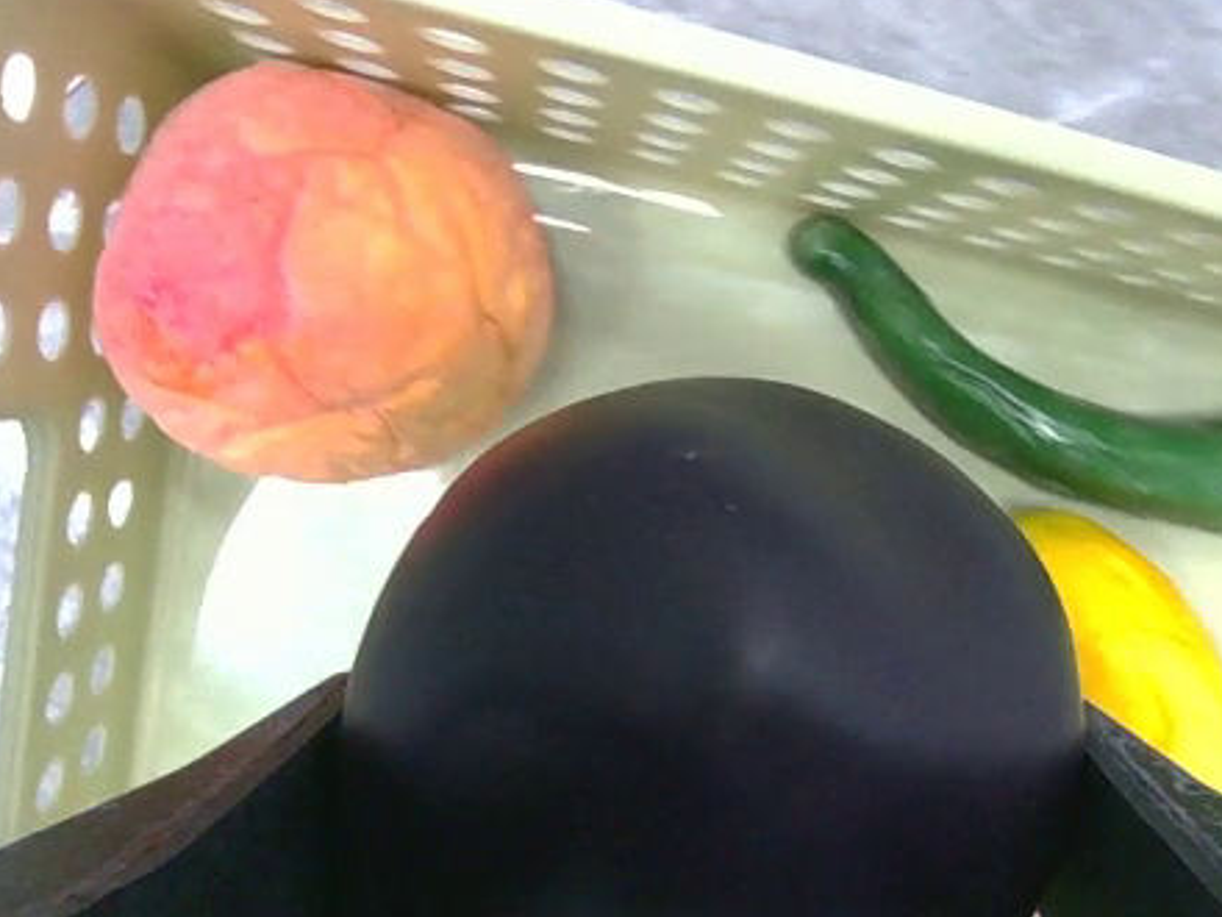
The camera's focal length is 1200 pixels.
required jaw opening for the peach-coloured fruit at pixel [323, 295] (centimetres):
5.8
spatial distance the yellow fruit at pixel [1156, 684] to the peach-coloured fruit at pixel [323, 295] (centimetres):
14.8
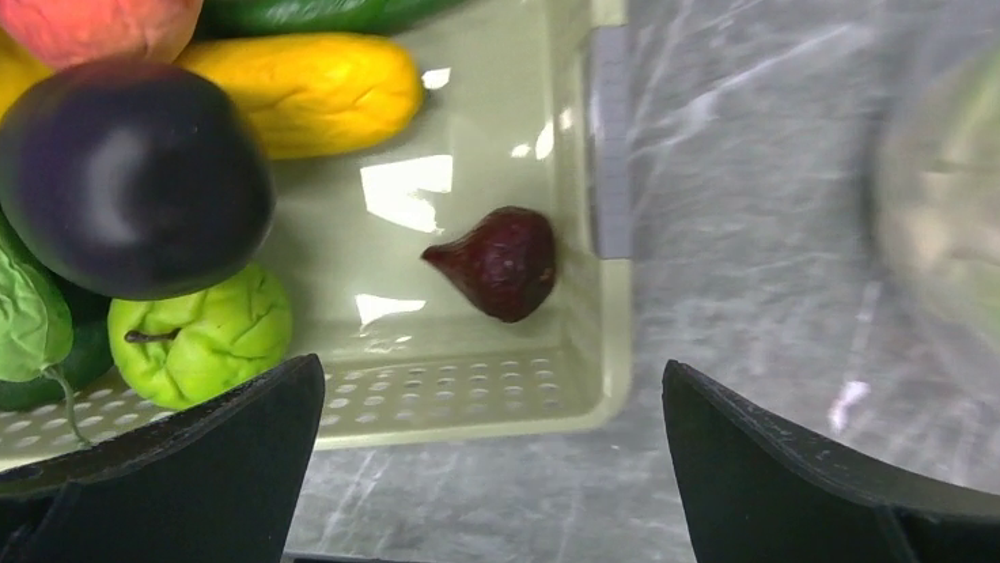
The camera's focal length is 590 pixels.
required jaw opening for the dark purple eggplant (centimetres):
7.9
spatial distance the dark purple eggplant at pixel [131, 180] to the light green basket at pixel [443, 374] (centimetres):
14.7
